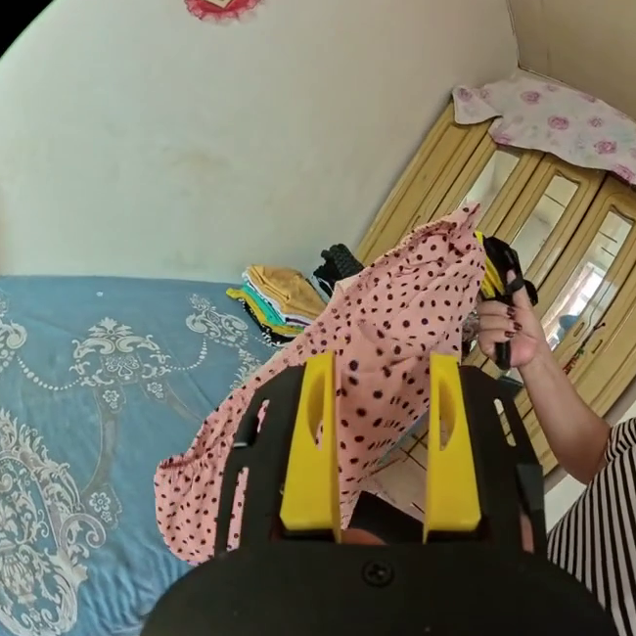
Prompt: What's the z-distance of the point at (270, 297) from the camera? Write numbers in words.
Response: one hundred nineteen centimetres

Prompt: Given 71 centimetres, is the point at (159, 298) nearer the camera than that? (yes/no)
Response: no

Prompt: Depth estimate for the point at (612, 407), please. Write numbers in words.
Response: ninety-three centimetres

Prompt: Where along the depth axis is the point at (170, 271), counting from the camera? Write numbers in words.
Response: one hundred twenty-five centimetres

Prompt: Give the depth of the point at (162, 345) relative to the camera. Write numbers in words.
Response: eighty-four centimetres

